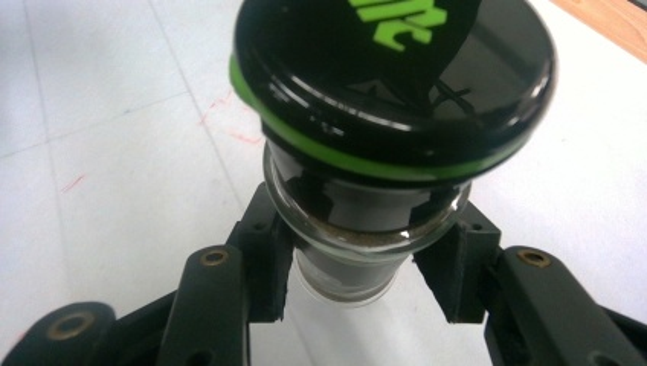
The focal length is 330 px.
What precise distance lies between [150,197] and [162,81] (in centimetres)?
9.2

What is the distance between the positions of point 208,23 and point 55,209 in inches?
6.78

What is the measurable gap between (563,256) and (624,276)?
0.028 metres

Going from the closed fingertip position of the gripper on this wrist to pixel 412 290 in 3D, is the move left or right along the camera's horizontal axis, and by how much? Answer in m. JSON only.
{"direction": "right", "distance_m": 0.035}

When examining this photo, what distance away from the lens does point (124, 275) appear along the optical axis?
0.166 m

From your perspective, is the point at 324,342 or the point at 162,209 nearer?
the point at 324,342

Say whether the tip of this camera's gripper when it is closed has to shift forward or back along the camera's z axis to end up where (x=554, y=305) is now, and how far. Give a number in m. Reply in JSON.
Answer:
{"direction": "back", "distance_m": 0.059}

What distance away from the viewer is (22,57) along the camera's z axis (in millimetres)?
243

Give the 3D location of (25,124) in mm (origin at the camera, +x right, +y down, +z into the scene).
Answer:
(-193, -38, 213)

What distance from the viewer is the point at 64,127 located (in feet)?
0.696

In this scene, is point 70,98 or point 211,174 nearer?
point 211,174

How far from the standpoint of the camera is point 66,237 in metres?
0.176

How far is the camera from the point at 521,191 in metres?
0.188

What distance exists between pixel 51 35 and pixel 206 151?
6.93 inches

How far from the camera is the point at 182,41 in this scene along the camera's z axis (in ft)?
0.826

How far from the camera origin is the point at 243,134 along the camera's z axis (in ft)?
0.686

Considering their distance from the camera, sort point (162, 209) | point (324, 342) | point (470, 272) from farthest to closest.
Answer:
point (162, 209) → point (324, 342) → point (470, 272)

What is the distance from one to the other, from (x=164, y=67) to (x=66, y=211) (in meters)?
0.117

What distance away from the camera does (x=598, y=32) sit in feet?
0.833

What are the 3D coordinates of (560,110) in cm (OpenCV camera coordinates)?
(15.6, -4.7, 21.6)

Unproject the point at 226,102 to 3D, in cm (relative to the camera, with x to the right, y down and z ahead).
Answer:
(-6.4, -5.3, 22.2)

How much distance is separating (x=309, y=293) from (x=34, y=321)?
130 mm

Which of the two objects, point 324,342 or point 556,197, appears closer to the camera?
point 324,342

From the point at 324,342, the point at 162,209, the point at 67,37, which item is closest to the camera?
the point at 324,342

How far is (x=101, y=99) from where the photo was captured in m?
0.223

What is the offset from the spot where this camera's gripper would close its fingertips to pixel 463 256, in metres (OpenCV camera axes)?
(0.021, 0.009, -0.042)

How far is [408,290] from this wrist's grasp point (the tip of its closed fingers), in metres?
0.075
